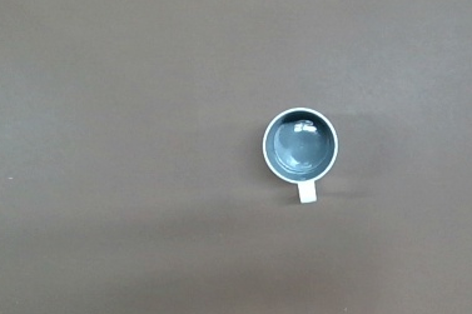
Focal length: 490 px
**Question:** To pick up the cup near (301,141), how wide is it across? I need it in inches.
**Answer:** 3.5

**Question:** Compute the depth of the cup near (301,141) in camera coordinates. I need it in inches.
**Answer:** 24.1

